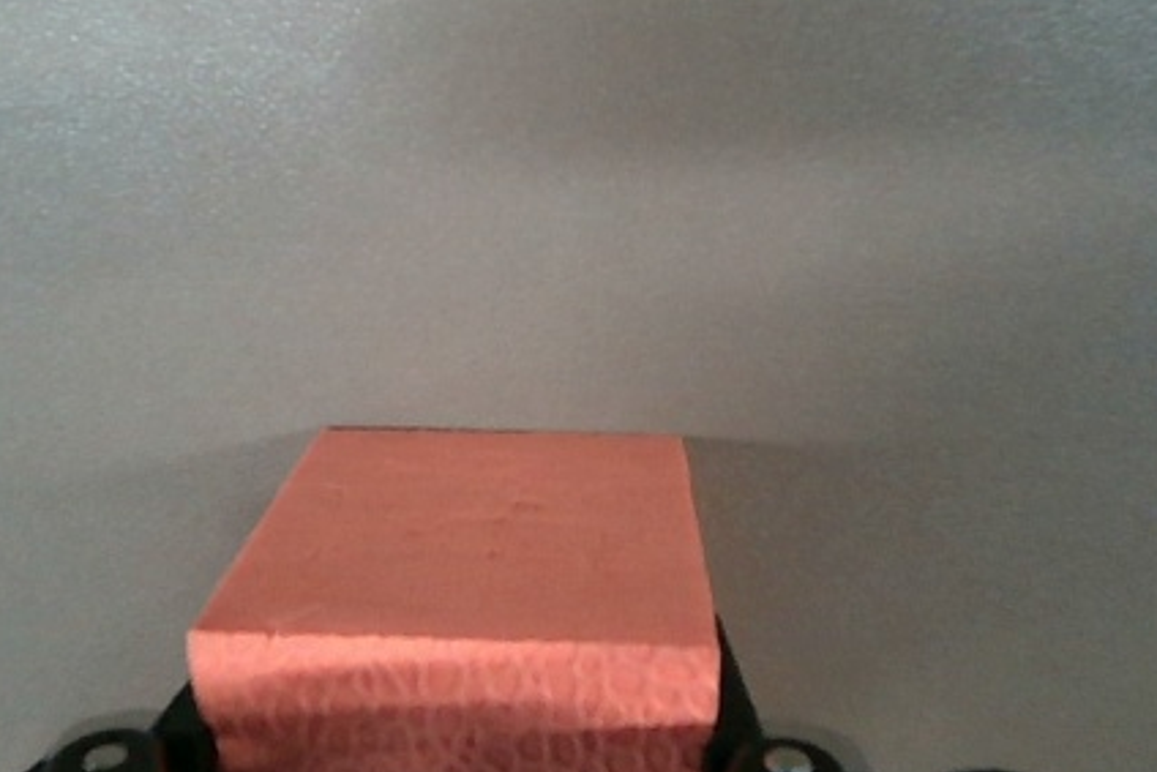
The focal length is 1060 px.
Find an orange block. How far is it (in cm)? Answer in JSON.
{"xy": [457, 650], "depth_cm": 12.0}
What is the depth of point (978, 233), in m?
0.166
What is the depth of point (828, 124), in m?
0.163
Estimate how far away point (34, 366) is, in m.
0.177
